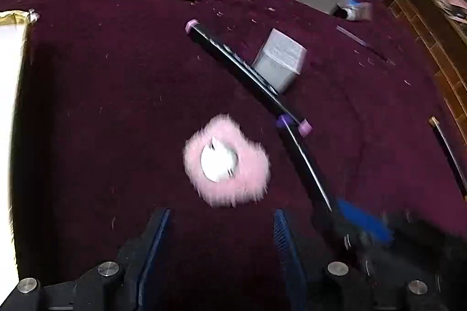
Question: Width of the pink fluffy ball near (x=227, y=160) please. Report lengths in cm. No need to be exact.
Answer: 6 cm

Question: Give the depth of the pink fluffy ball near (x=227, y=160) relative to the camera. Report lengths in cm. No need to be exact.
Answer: 18 cm

